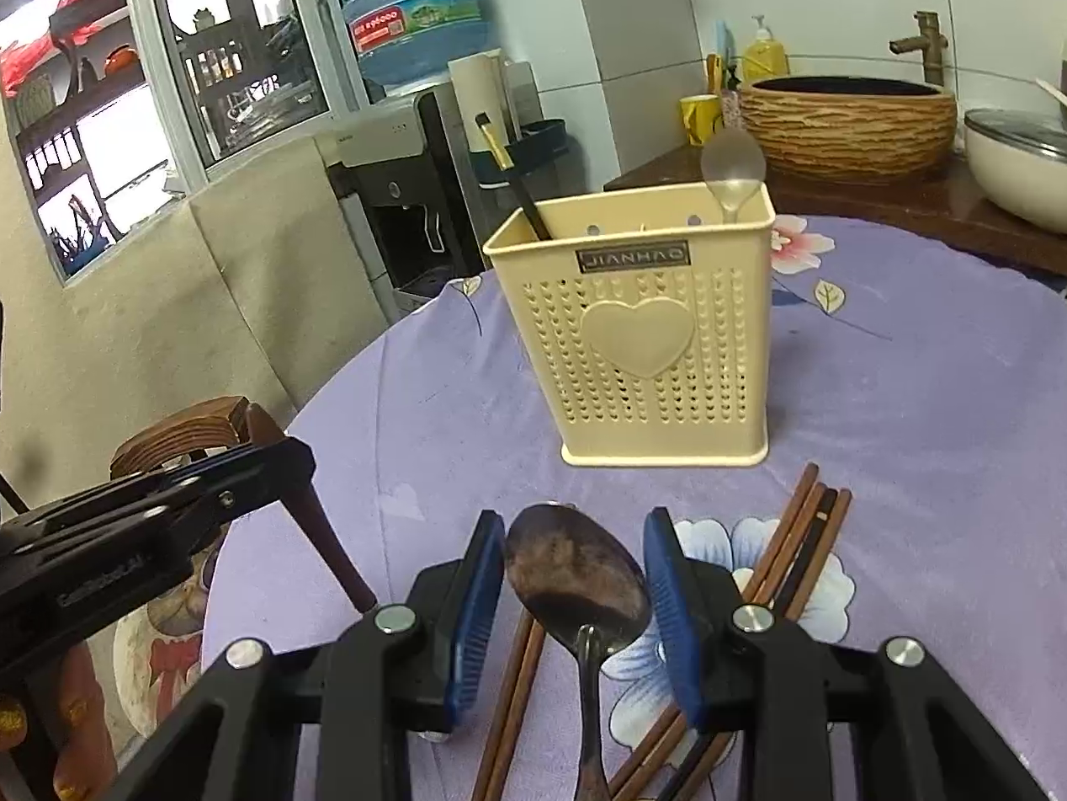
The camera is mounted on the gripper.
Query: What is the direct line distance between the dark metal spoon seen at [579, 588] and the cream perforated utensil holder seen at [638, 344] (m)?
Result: I get 0.168 m.
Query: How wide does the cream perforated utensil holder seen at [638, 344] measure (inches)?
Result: Looks like 5.1 in.
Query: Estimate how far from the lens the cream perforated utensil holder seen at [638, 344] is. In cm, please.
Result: Estimated at 26.0 cm.
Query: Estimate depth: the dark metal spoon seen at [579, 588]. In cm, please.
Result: It's 11.0 cm away.
